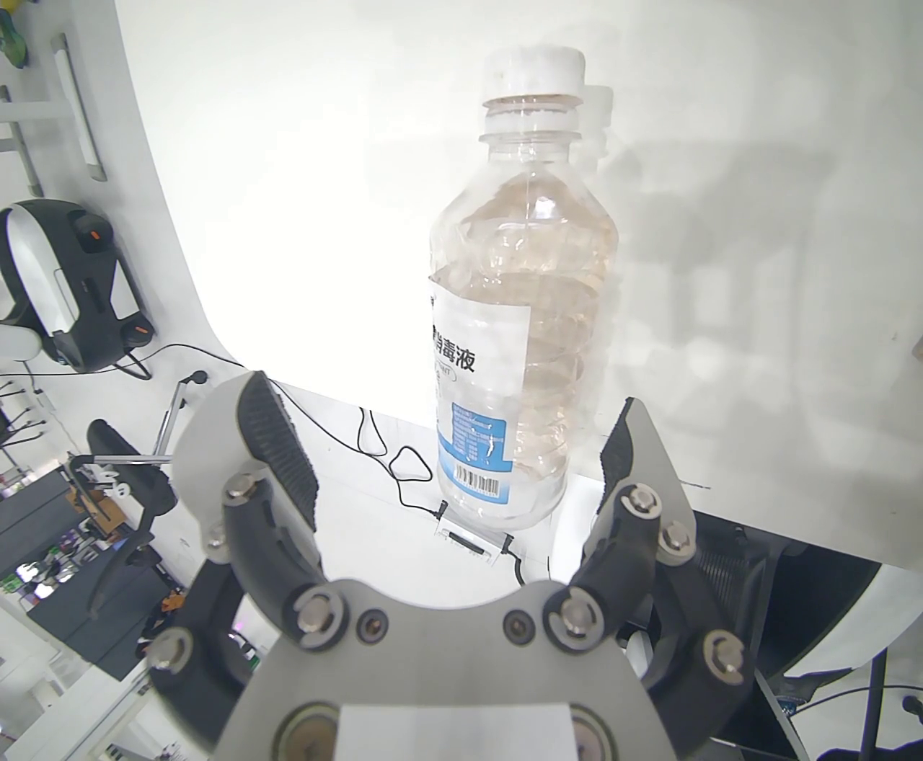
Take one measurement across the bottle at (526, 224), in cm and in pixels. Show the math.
True size ≈ 15.9 cm
Endpoints: (465, 516), (564, 48)
Size in the image = √((564 - 465)² + (516 - 48)²) = 478 px
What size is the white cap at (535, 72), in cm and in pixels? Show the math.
True size ≈ 2.5 cm
Endpoints: (484, 75), (584, 70)
Size in the image = √((584 - 484)² + (75 - 70)²) = 100 px
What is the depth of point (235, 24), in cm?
15.5
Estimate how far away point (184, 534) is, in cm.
325.5
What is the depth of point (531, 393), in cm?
11.3
